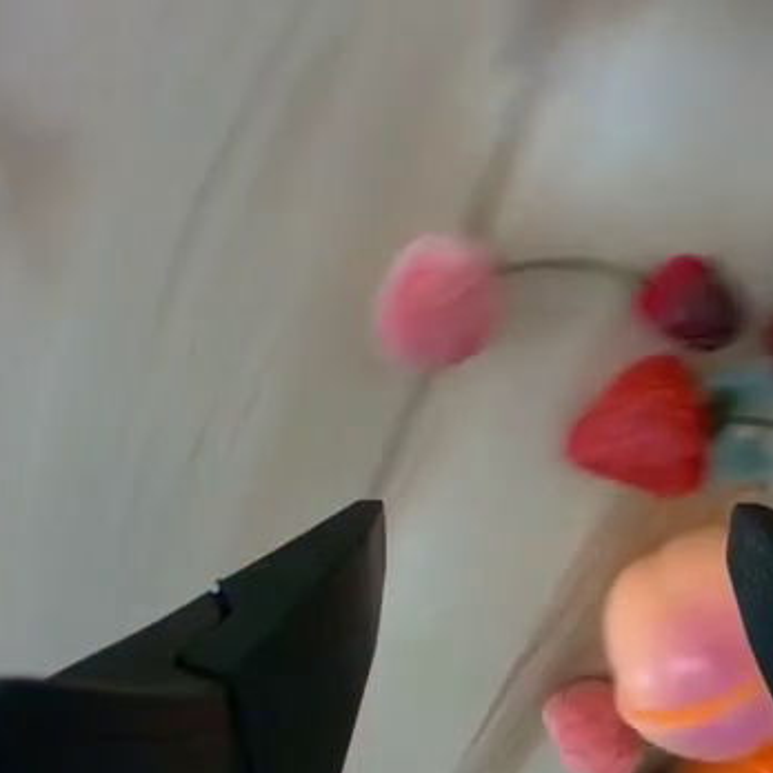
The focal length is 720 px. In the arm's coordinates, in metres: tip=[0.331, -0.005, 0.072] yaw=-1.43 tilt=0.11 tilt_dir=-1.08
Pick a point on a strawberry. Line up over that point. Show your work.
Strawberry: pixel (638, 440)
Spot straight below the gripper: (507, 394)
Error right in the picture ≈ 0.028 m
Error up in the picture ≈ -0.007 m
Picture right, in the arm's axes = (cos(yaw), sin(yaw)) = (cos(-1.43), sin(-1.43)) = (0.140, -0.990)
Picture up, in the arm's axes = (-sin(yaw), cos(yaw)) = (0.990, 0.140)
Move = error right · picture right + error up · picture up = 0.028 · (0.140, -0.990) + (-0.007) · (0.990, 0.140) = (-0.003, -0.029) m
New position = tip + move = (0.331, -0.005) + (-0.003, -0.029) = (0.328, -0.034) m
Distance to move = √((-0.003)² + (-0.029)²) = 0.029 m
Lined up to begin with (within 0.02 m)? 0.029 ≥ 0.02, so no
